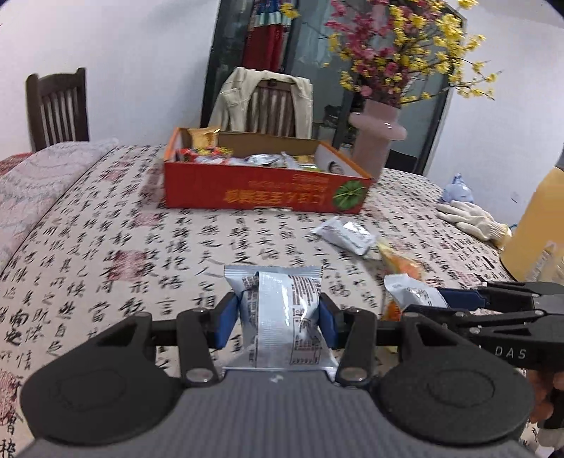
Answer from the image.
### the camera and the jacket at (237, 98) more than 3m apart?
no

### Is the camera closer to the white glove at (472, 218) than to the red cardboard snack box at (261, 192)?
no

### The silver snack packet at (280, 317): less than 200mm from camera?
yes

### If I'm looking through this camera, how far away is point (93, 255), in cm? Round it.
24cm

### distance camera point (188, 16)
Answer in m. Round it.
1.23m

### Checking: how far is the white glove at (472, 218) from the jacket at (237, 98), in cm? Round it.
106cm

